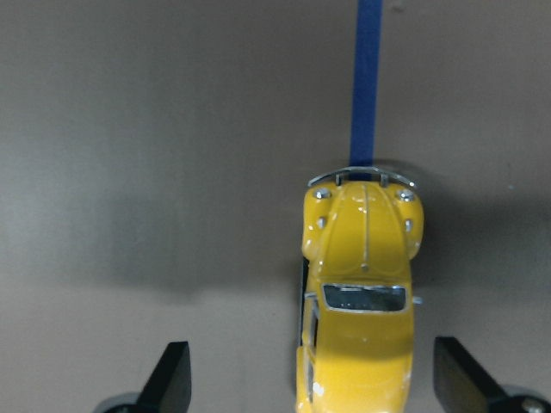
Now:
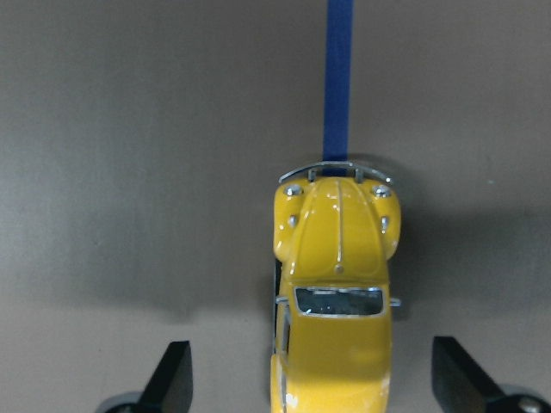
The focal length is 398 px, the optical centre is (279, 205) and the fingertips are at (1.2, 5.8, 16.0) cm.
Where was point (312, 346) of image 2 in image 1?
[340, 338]
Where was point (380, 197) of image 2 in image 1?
[404, 201]
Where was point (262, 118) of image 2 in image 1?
[292, 125]
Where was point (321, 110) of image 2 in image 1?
[349, 118]
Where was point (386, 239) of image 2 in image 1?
[409, 240]
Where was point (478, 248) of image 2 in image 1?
[497, 248]
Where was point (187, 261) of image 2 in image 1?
[218, 255]
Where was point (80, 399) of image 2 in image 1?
[115, 384]
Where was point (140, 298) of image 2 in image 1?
[172, 284]
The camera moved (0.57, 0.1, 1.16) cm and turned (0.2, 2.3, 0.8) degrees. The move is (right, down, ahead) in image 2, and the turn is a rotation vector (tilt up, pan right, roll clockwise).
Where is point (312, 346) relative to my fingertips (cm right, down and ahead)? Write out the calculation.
Same point in image 1: (340, 338)
Lens distortion: small
With the camera's turn undone = (340, 338) rotated by (-0.2, -2.3, -0.8) degrees = (326, 338)
Disparity in x = 326 - 312 = 14 px
Pixels from centre = 326 - 279 = 47 px
Depth = (focal length × move right - pixels from centre × move ahead) / disparity = (398 × 0.57 - 47 × 1.16) / 14 = (226.86 - 54.52) / 14 = 172.34 / 14 = 12.3 cm
Right of the camera = (x - centre x) × depth / focal length = (312 - 279) × 12.3 / 398 = 1.0 cm
Down from the camera = (y - centre y) × depth / focal length = (346 - 205) × 12.3 / 398 = 4.4 cm
Offset = (right, down, depth) - fingertips = (1.0, 4.4, 12.3) - (1.2, 5.8, 16.0) = (-0.2, -1.4, -3.7) cm
Between the fingers? no
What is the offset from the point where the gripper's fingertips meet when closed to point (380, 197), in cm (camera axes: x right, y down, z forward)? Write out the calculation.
Same point in image 1: (404, 201)
Lens distortion: small
With the camera's turn undone = (404, 201) rotated by (-0.2, -2.3, -0.8) degrees = (387, 201)
Disparity in x = 387 - 380 = 7 px, too small to triangulate
Depth by eye ≈ 14.5 cm
Right of the camera = (x - centre x) × depth / focal length = (380 - 279) × 14.5 / 398 = 3.7 cm
Down from the camera = (y - centre y) × depth / focal length = (197 - 205) × 14.5 / 398 = -0.3 cm
Offset = (right, down, depth) - fingertips = (3.7, -0.3, 14.5) - (1.2, 5.8, 16.0) = (2.5, -6.1, -1.5) cm
Between the fingers? no
